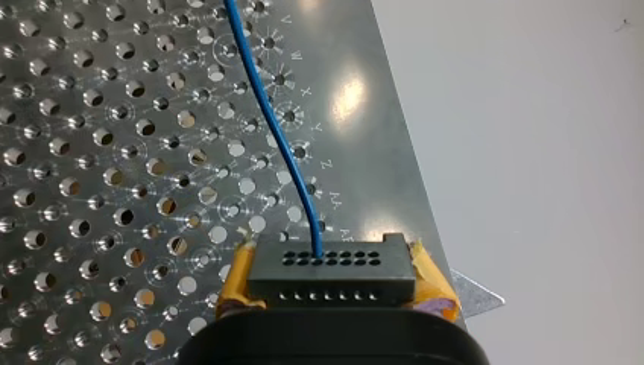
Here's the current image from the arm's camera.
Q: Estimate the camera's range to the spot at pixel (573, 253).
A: Around 28.1cm
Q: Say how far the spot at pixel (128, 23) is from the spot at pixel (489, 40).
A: Around 20.7cm
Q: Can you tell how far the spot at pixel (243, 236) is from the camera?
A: Around 22.9cm
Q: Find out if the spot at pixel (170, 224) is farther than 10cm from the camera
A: Yep
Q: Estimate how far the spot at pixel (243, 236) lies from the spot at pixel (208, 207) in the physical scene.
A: Around 2.2cm
